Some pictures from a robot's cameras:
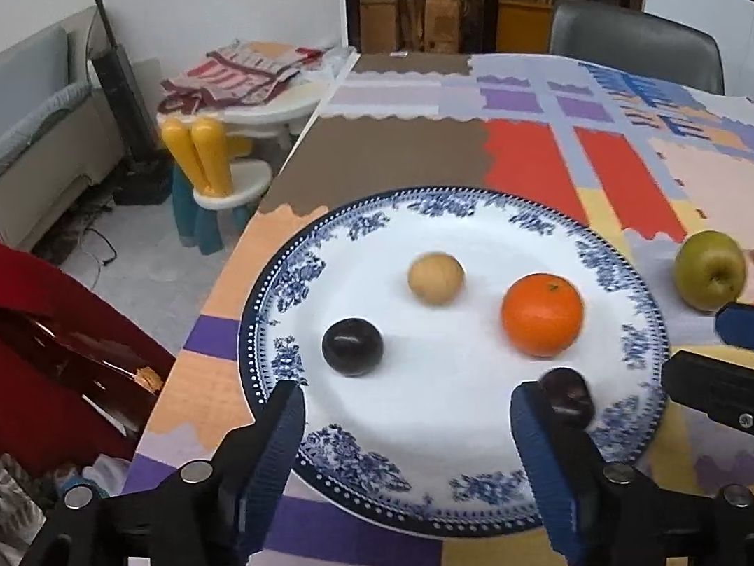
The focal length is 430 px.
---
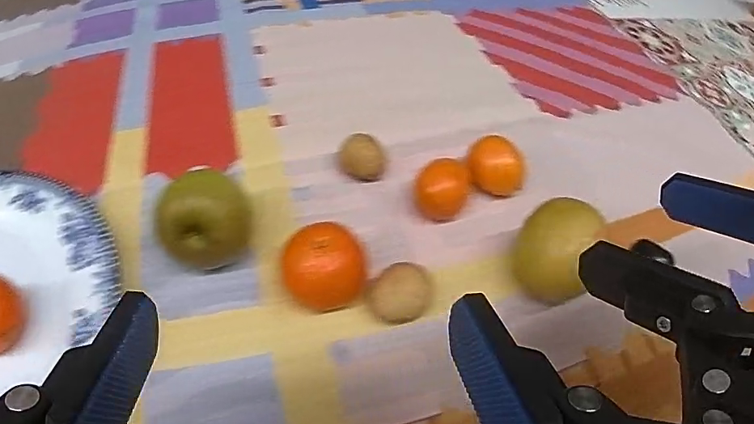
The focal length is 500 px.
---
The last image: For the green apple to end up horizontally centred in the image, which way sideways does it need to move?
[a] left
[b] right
b
